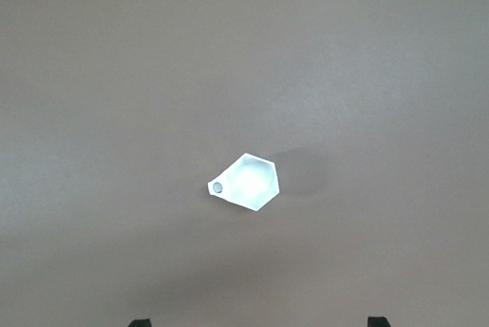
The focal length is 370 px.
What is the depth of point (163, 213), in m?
0.644
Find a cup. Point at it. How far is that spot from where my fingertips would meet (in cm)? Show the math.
Where the fingertips would meet: at (260, 324), depth: about 16.4 cm
Cup: at (245, 182), depth: about 61.6 cm
Forward = object depth - fingertip depth = 61.6 - 16.4 = 45.2 cm
Right of the fingertips: about -5.4 cm
Down from the fingertips: about -7.6 cm
Total distance = sqrt(forward^2 + right^2 + down^2) = sqrt(45.2^2 + (-5.4)^2 + (-7.6)^2) = 46.2 cm
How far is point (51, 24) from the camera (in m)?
0.604
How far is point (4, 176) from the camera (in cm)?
64.1
